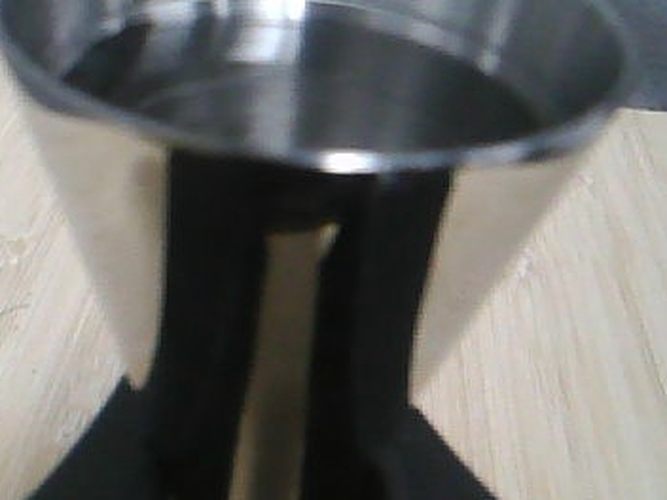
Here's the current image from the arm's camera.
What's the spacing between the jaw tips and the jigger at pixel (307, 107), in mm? 45
